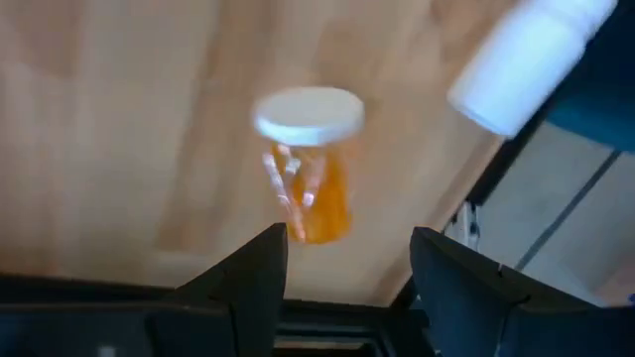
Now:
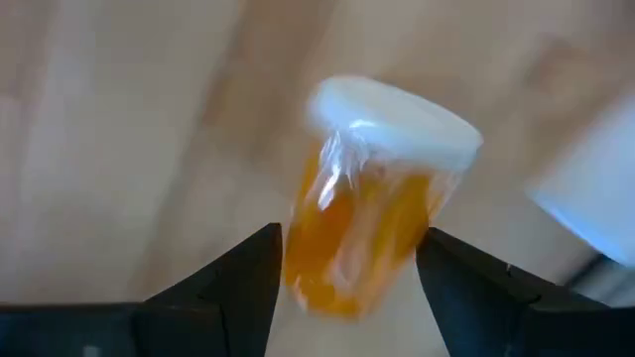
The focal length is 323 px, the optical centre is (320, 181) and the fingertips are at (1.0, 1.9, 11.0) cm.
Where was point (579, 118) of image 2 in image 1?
[473, 39]
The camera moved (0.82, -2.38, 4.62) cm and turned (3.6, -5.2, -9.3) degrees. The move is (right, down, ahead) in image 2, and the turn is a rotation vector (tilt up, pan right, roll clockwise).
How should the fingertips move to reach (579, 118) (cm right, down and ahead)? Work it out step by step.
Same point in image 1: (473, 39)
Lens distortion: small
Without the rotation = (473, 39) rotated by (-3.6, 5.2, 9.3) degrees = (527, 85)
Disparity in x = 527 − 579 = -52 px
Pixels from centre = 527 − 320 = 207 px
Depth = (focal length × move right − pixels from centre × move ahead) ÷ disparity = (323 × 0.82 − 207 × 4.62) ÷ (-52) = (264.86 − 956.34) ÷ (-52) = -691.48 ÷ (-52) = 13.3 cm
Right of the camera ≈ 10.9 cm
Down from the camera ≈ -2.7 cm
Offset = (right, down, depth) − fingertips = (10.9, -2.7, 13.3) − (1.0, 1.9, 11.0) = (9.9, -4.6, 2.3) cm
Between the fingers? no
